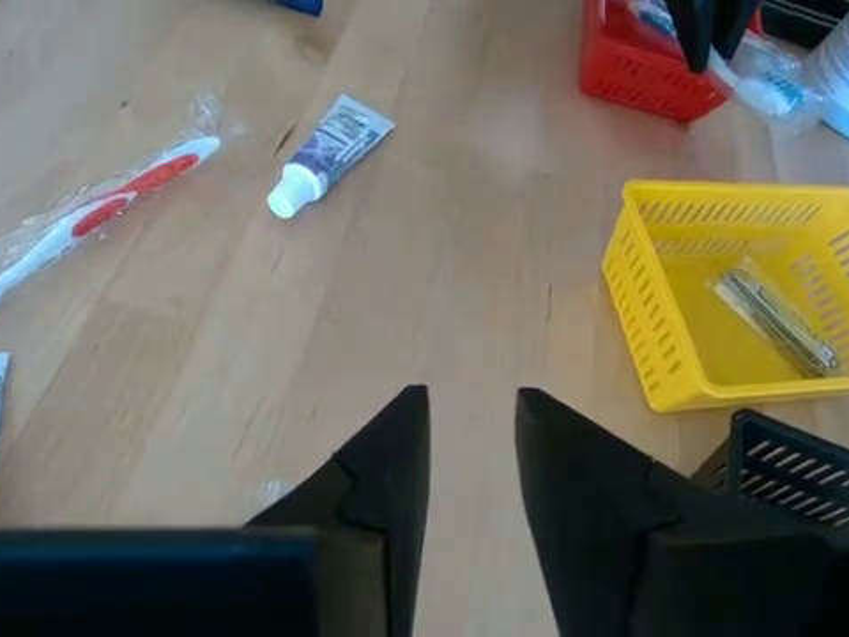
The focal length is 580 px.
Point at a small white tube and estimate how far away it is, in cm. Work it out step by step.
Position in the image: (352, 130)
Edges: (306, 140), (341, 175)
Apparent size = √((341 - 306)² + (175 - 140)²) = 49 px
Actual size ≈ 2.7 cm
Depth = focal length · actual size / apparent size = 580 · 2.7 / 49 = 32.0 cm
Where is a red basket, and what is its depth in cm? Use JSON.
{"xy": [635, 76], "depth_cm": 37.6}
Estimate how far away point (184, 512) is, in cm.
22.2
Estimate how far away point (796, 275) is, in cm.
34.3
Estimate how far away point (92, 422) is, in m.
0.231
